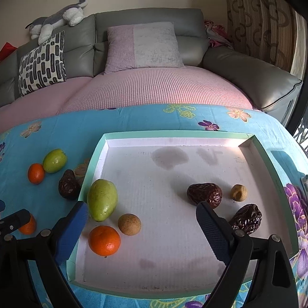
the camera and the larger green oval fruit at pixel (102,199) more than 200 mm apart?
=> No.
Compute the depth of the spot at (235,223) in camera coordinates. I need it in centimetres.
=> 13.7 cm.
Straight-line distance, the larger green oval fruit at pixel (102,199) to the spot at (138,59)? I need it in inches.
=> 27.3 in.
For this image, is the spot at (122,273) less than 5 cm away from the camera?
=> No.
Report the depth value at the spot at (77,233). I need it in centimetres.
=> 7.8 cm.
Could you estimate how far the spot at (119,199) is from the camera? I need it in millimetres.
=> 188 mm.
